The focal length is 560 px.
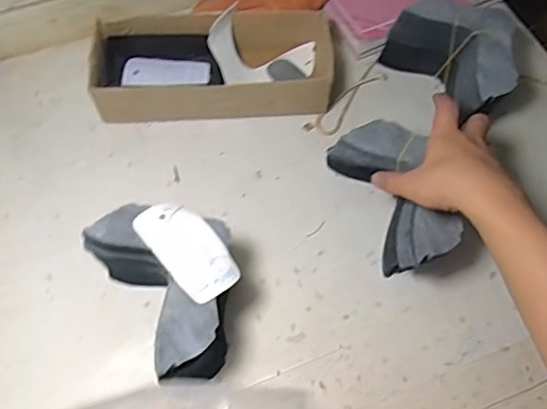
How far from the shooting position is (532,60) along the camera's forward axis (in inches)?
29.03

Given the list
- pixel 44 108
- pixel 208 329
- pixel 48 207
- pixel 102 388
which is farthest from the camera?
pixel 44 108

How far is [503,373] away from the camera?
55.6 centimetres

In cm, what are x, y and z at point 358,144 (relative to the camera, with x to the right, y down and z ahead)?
(8.6, -6.1, 57.2)

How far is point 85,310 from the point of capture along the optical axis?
0.576 meters

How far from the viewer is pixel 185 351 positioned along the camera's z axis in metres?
0.455

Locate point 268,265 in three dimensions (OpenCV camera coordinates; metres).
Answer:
(-0.005, 0.066, 0.606)

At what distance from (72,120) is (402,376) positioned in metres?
0.478

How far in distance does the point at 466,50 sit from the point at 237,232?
341mm

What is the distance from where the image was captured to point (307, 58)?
2.379 feet

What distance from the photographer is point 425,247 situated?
517 mm

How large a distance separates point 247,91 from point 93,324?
0.316 metres

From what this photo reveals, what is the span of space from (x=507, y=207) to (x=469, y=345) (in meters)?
0.195

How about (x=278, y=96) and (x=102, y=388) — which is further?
(x=278, y=96)

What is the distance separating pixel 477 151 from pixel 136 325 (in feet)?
1.208

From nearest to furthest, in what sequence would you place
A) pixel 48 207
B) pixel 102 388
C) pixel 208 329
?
pixel 208 329 < pixel 102 388 < pixel 48 207

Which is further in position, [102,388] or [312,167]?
[312,167]

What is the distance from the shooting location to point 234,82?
67.0cm

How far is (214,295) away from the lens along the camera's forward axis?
0.482 metres

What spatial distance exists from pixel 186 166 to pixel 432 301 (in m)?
0.312

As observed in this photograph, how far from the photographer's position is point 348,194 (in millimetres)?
647

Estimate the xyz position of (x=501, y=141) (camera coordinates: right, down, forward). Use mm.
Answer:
(271, -75, 675)

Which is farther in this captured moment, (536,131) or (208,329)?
(536,131)
